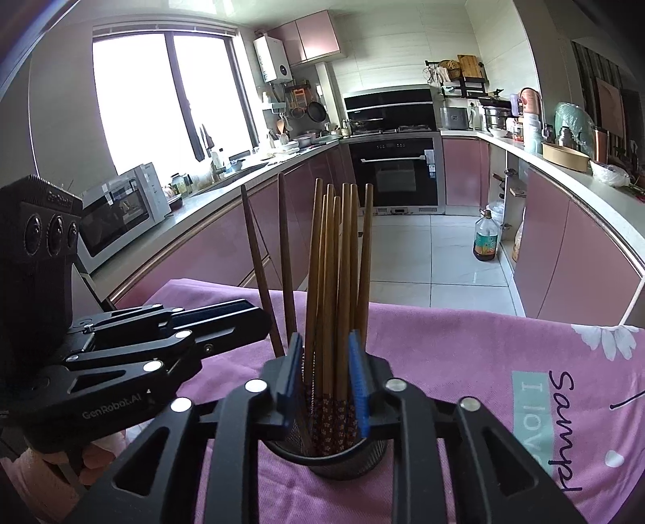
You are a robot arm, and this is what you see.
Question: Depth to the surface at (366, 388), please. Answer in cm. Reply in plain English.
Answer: The surface at (366, 388) lies at roughly 7.2 centimeters from the camera.

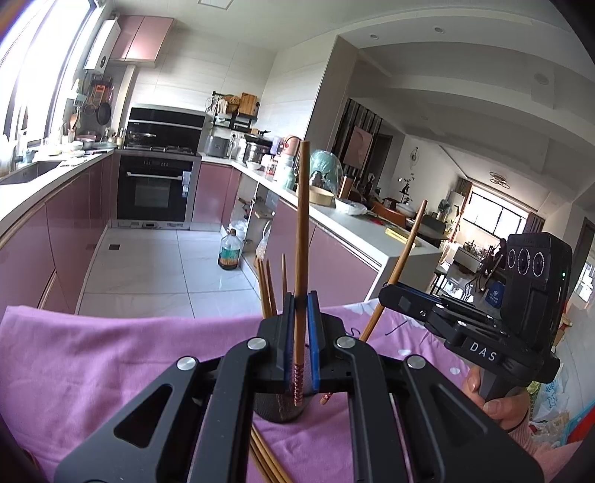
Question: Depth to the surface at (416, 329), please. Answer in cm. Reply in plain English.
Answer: The surface at (416, 329) lies at roughly 49.9 centimeters from the camera.

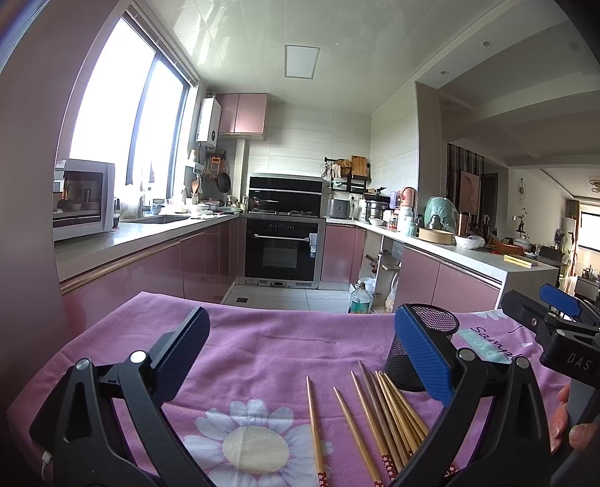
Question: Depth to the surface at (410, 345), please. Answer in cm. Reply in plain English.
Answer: The surface at (410, 345) lies at roughly 8.6 centimeters from the camera.

